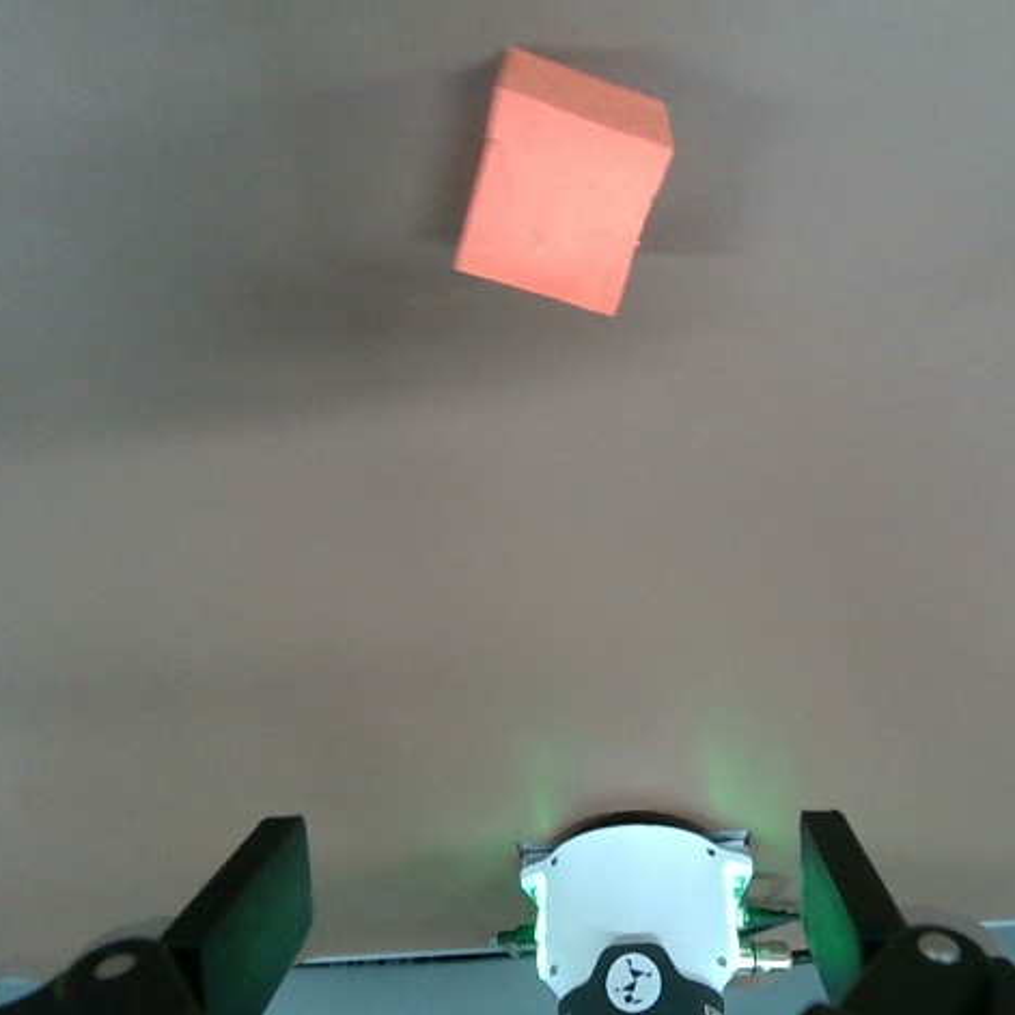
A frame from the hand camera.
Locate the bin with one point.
not in the image
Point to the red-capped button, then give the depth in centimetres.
red-capped button not visible
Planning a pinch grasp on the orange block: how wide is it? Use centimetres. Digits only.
5.8
